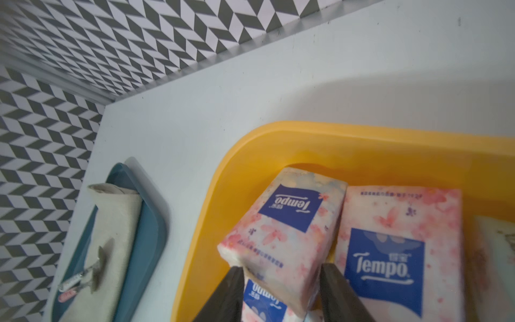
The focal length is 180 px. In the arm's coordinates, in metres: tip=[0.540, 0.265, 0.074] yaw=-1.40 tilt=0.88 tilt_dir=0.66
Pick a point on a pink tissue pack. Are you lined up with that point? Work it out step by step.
Pink tissue pack: pixel (281, 231)
Where the gripper would land if lowered straight down: (274, 270)
Error right in the picture ~ 0.004 m
Error up in the picture ~ 0.018 m
Picture right, in the arm's axes = (cos(yaw), sin(yaw)) = (cos(-1.40), sin(-1.40)) = (0.170, -0.985)
Picture up, in the arm's axes = (-sin(yaw), cos(yaw)) = (0.985, 0.170)
Move = error right * picture right + error up * picture up = 0.004 * (0.170, -0.985) + 0.018 * (0.985, 0.170) = (0.018, -0.001) m
Target = tip + move = (0.540, 0.265) + (0.018, -0.001) = (0.558, 0.264) m
Length of the move = sqrt(0.018**2 + (-0.001)**2) = 0.018 m
Lined up (within 0.02 m)? 0.018 < 0.02, so yes
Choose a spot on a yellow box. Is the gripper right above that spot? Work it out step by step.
Yellow box: pixel (250, 139)
Where the gripper would land if lowered straight down: (274, 270)
Error right in the picture ~ -0.007 m
Error up in the picture ~ 0.064 m
Picture right, in the arm's axes = (cos(yaw), sin(yaw)) = (cos(-1.40), sin(-1.40)) = (0.170, -0.985)
Picture up, in the arm's axes = (-sin(yaw), cos(yaw)) = (0.985, 0.170)
Move = error right * picture right + error up * picture up = -0.007 * (0.170, -0.985) + 0.064 * (0.985, 0.170) = (0.062, 0.018) m
Target = tip + move = (0.540, 0.265) + (0.062, 0.018) = (0.602, 0.283) m
Length of the move = sqrt(0.062**2 + 0.018**2) = 0.065 m
Lined up (within 0.02 m)? 0.065 >= 0.02, so no
